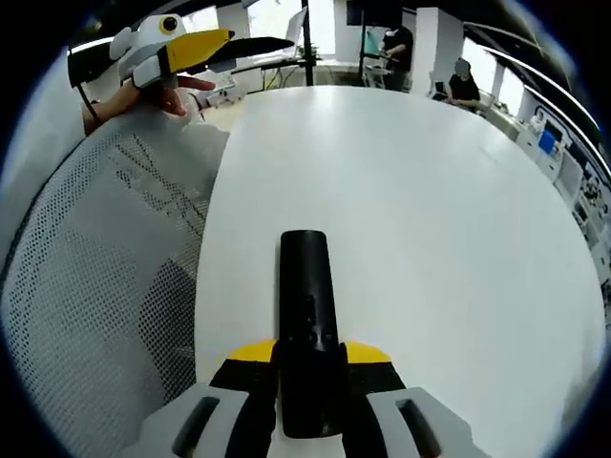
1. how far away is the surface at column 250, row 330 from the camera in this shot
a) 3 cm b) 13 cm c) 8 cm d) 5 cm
b
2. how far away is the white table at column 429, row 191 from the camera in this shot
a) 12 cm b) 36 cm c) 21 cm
c
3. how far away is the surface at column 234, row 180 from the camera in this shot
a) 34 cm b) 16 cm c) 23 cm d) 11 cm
c
